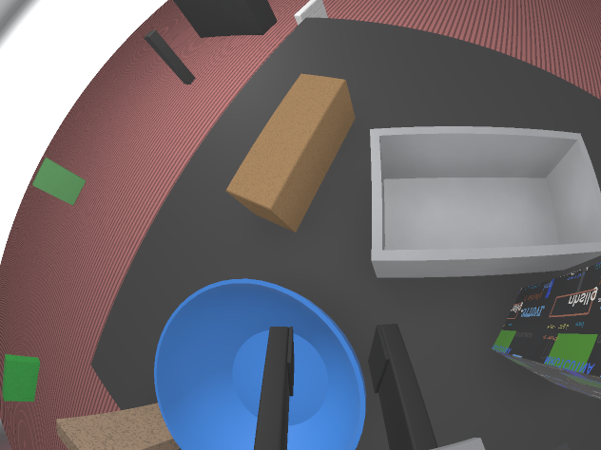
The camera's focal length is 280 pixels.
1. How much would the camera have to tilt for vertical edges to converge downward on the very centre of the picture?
26°.
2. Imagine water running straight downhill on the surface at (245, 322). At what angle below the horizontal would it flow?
46°.
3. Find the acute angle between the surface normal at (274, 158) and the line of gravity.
0°.
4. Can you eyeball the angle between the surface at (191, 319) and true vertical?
12°.
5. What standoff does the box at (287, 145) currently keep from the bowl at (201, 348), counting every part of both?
2 inches.
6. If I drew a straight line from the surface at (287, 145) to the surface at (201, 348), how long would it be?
6 inches.
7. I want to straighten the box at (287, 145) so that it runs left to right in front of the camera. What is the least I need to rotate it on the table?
62°.
